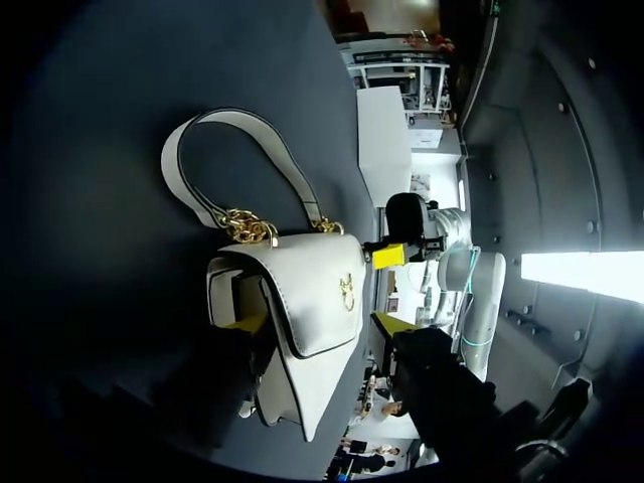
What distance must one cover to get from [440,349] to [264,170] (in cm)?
16.6

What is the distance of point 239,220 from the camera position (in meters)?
0.120

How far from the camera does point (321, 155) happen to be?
285 mm

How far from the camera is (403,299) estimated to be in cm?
509.3

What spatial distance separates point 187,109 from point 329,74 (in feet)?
1.128

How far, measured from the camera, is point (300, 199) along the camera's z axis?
228mm

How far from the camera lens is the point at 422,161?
201.80 inches

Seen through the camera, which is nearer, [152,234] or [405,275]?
[152,234]

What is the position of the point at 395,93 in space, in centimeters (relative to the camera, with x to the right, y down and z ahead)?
(24.2, -47.9, 54.5)

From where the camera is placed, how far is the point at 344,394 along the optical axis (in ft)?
1.630

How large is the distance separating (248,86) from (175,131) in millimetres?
83

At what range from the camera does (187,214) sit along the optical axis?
0.097 metres

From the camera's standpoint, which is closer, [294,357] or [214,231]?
[294,357]

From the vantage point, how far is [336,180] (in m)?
0.357

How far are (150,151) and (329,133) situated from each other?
0.299 m

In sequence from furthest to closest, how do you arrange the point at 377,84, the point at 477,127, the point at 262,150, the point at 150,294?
the point at 477,127, the point at 377,84, the point at 262,150, the point at 150,294

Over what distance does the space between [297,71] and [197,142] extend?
185 millimetres

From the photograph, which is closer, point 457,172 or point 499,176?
point 499,176

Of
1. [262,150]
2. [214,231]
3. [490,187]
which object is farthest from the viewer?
[490,187]

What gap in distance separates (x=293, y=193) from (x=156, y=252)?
0.494 feet

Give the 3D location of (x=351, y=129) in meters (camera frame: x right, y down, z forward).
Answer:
(0.075, -0.279, 0.484)

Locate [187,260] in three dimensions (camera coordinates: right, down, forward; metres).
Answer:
(-0.072, 0.011, 0.097)

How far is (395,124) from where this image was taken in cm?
52.9
